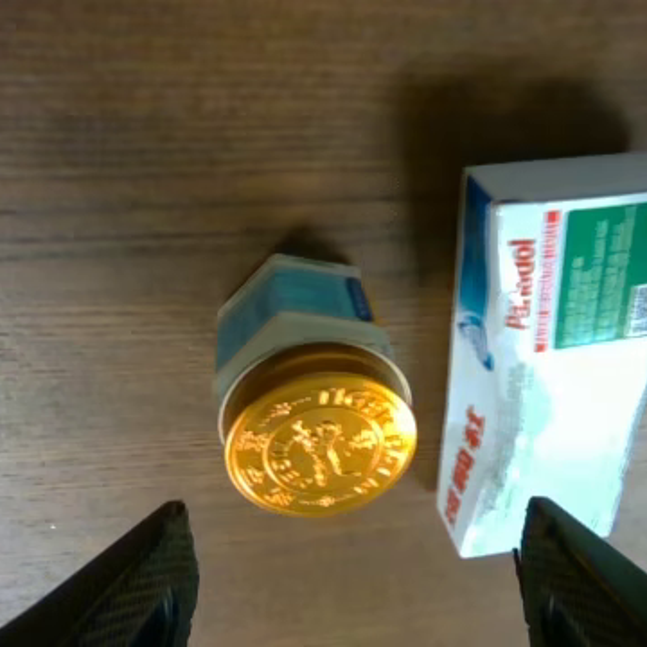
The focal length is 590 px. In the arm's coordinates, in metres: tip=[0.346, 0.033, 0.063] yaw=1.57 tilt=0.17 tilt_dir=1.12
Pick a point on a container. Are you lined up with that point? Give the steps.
Container: pixel (311, 387)
Where the gripper would land: (341, 437)
Offset right in the image ≈ -0.005 m
Offset up in the image ≈ 0.013 m
Image right, in the arm's axes = (cos(yaw), sin(yaw)) = (cos(1.57), sin(1.57)) = (0.001, 1.000)
Image up, in the arm's axes = (-sin(yaw), cos(yaw)) = (-1.000, 0.001)
Move = offset right * image right + offset up * image up = -0.005 * (0.001, 1.000) + 0.013 * (-1.000, 0.001) = (-0.013, -0.005) m
Goal = tip + move = (0.346, 0.033) + (-0.013, -0.005) = (0.333, 0.028) m
Length of the move = sqrt((-0.013)^2 + (-0.005)^2) = 0.014 m
Lined up (within 0.02 m)? 0.014 < 0.02, so yes
